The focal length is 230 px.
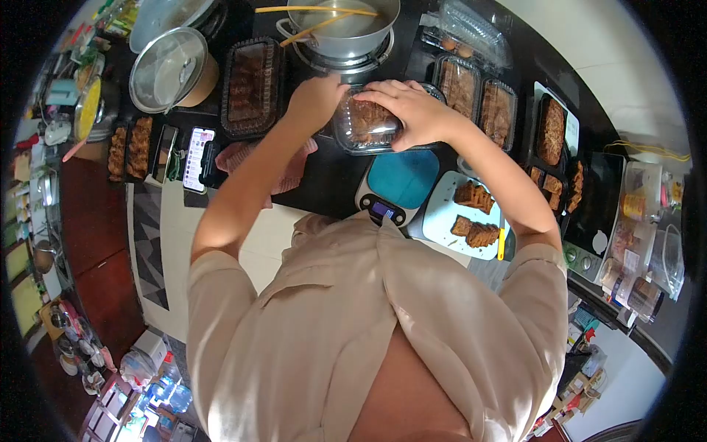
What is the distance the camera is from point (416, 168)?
477 millimetres

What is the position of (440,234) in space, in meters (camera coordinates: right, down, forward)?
(0.227, 0.021, 0.556)

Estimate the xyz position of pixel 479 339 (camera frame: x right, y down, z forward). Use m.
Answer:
(0.122, 0.110, 0.174)

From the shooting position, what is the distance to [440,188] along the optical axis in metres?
0.522

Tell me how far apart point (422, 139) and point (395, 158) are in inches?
6.22

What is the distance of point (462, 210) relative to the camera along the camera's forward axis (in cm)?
54.1

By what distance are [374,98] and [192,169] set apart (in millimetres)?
472

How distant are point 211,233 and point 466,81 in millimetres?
607

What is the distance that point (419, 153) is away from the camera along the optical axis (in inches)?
18.24

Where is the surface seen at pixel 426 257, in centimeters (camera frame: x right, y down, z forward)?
(8.8, 3.7, 25.8)

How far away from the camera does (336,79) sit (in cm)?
30.6

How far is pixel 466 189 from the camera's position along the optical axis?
1.629 ft

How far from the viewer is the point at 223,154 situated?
0.429m

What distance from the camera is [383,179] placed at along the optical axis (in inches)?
19.26

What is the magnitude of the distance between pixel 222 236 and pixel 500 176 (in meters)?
0.381

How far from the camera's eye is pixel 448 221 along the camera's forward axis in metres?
0.546

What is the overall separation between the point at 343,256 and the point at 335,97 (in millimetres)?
242

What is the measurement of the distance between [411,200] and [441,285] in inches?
12.35
